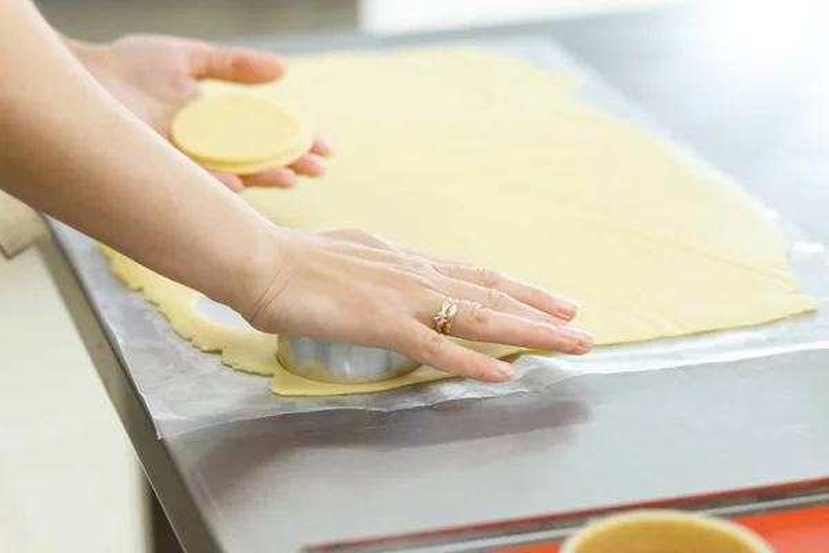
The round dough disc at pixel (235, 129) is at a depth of 1.19 m.
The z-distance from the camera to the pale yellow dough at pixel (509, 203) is 1.19 m.
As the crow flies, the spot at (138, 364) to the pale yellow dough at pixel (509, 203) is 0.29 m.
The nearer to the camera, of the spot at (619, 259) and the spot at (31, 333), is the spot at (619, 259).
